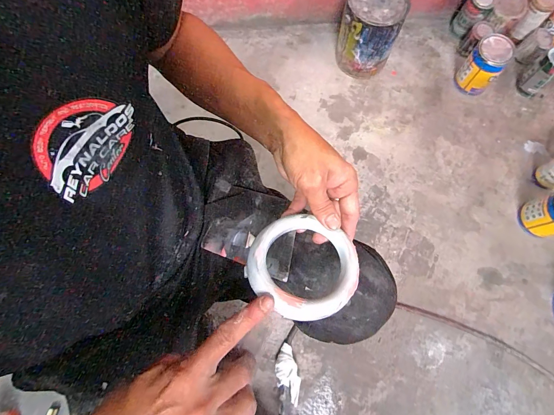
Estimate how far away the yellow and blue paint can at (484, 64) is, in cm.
88.4
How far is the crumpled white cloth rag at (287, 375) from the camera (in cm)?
70.0
